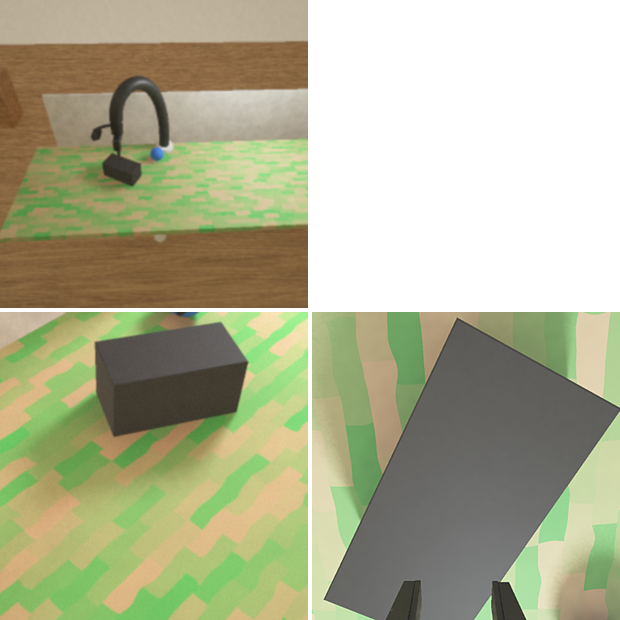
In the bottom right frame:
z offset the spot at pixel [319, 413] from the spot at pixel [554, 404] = 8 cm
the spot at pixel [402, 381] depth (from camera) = 22 cm
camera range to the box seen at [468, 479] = 16 cm
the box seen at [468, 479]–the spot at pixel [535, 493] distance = 3 cm
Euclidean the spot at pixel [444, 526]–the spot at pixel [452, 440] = 4 cm
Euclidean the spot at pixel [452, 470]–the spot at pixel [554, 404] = 5 cm
